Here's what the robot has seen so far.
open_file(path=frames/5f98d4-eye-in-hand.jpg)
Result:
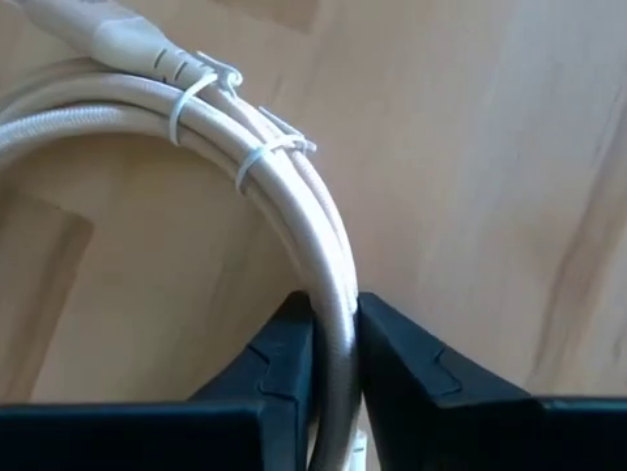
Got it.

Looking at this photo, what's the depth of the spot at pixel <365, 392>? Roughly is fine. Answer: I'd estimate 9 centimeters.
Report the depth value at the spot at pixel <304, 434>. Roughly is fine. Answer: It's about 8 centimeters away.
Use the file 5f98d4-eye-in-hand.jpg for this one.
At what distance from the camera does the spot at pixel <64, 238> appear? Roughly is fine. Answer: Approximately 11 centimeters.
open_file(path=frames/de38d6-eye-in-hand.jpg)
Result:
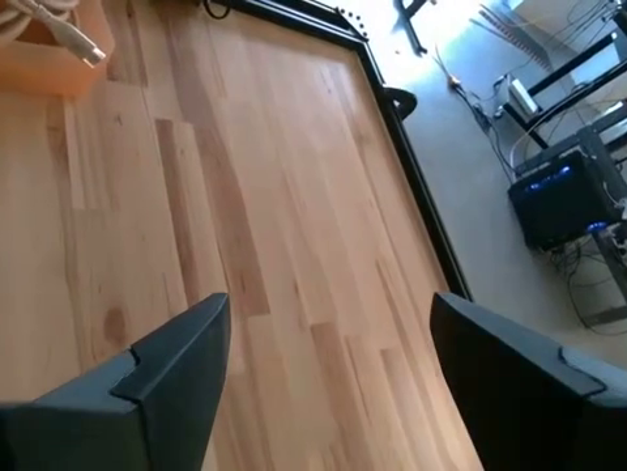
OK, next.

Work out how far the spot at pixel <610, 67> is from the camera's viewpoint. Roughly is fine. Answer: 317 centimeters.
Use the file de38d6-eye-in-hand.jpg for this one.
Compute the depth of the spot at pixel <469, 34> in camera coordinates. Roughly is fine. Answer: The camera is 386 centimeters from the spot at pixel <469, 34>.
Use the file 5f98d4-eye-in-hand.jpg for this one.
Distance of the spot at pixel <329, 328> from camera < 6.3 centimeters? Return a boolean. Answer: False
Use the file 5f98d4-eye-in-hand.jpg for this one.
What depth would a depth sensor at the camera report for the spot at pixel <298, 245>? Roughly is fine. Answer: Somewhere near 9 centimeters.
